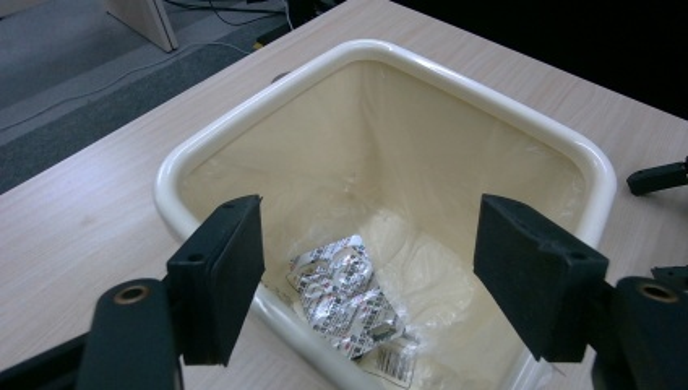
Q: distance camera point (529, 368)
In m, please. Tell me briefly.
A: Estimated at 0.108 m.
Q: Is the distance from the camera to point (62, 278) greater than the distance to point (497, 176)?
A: Yep.
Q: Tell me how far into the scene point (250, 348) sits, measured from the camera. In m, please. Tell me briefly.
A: That's 0.247 m.
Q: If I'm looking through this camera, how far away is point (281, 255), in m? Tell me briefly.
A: The depth is 0.269 m.
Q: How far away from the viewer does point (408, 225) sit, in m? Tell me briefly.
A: The depth is 0.294 m.
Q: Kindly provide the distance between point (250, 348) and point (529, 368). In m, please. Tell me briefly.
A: 0.193 m
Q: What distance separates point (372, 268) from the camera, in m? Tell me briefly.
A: Around 0.274 m.
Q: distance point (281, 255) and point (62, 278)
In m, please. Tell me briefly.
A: Close to 0.174 m.
